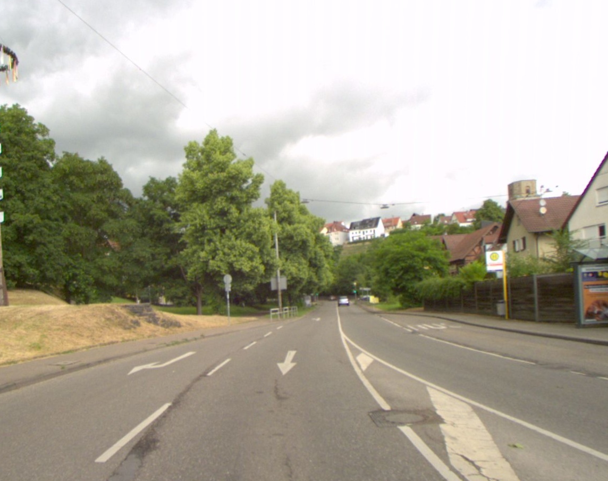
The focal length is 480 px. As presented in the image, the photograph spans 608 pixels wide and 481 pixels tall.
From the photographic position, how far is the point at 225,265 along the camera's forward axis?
3617 cm

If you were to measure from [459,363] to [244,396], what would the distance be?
21.3 feet

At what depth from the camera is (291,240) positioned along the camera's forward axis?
53.2 metres

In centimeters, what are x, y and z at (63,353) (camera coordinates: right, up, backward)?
(-769, -349, -1400)

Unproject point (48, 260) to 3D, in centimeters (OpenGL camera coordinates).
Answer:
(-2123, -149, -3700)

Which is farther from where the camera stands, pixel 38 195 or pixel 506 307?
pixel 38 195

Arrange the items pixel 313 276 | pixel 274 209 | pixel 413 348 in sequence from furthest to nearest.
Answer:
pixel 313 276 > pixel 274 209 > pixel 413 348

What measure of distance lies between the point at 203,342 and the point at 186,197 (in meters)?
22.1

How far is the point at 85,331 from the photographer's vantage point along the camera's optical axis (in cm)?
1751

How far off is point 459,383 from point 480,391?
759 millimetres

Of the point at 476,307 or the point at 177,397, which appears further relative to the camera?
the point at 476,307

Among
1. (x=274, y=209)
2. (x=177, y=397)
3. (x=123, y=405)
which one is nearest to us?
(x=123, y=405)

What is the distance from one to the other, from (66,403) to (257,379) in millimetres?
3942

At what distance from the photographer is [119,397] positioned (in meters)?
8.17

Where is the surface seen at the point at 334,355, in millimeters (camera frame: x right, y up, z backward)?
(739, -3361, -14073)

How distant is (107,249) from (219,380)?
151 feet

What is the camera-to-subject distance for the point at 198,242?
37.8 m

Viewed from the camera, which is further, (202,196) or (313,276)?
(313,276)

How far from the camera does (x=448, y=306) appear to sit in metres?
37.5

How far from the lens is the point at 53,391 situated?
338 inches

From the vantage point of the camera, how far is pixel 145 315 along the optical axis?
22.2 metres

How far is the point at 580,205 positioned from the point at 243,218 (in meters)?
26.3

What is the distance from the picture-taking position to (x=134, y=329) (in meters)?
20.3
